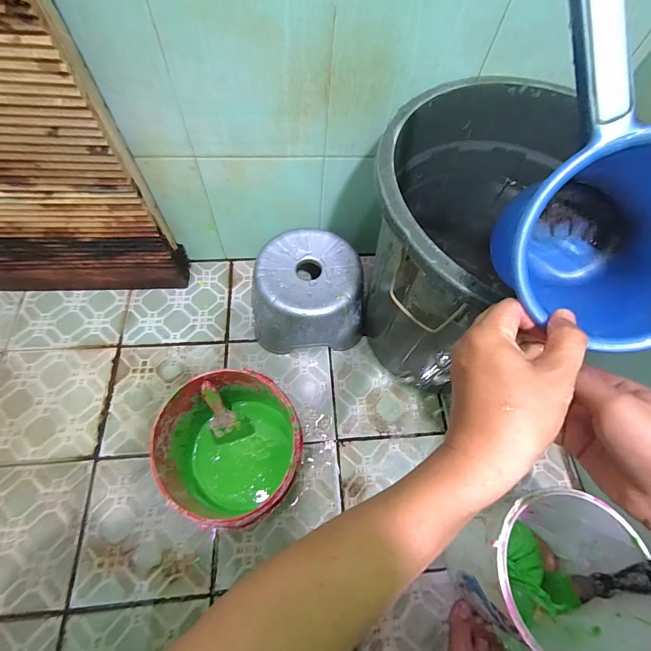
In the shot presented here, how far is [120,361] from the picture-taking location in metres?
0.65

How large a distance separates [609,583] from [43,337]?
3.170 ft

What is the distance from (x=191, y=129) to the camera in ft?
1.63

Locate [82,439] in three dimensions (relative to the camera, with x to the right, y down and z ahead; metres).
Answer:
(-0.420, 0.197, 0.593)

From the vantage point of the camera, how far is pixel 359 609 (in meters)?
0.20

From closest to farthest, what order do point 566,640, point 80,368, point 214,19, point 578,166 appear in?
point 578,166 → point 214,19 → point 566,640 → point 80,368

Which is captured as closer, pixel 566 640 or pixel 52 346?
pixel 566 640

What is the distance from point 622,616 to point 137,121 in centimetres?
89.2

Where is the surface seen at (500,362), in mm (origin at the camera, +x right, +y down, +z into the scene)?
(109, 23, 213)

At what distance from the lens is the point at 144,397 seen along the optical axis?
24.60 inches

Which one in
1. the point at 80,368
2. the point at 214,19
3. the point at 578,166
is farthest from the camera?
the point at 80,368

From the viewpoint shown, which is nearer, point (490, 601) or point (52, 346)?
point (490, 601)

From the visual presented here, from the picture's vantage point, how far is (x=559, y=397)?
20.5cm

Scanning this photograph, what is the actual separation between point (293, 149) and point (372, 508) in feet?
1.67

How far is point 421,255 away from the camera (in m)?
0.32

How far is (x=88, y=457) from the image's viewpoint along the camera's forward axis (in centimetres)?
58.2

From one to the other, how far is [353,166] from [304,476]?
530 millimetres

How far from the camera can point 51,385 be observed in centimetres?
62.7

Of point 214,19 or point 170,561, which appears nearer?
point 214,19

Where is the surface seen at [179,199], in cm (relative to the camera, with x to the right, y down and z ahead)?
(-25.7, -22.0, 60.1)

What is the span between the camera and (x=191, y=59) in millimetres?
418

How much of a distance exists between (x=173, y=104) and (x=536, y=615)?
862 millimetres

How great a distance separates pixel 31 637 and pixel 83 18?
31.33 inches
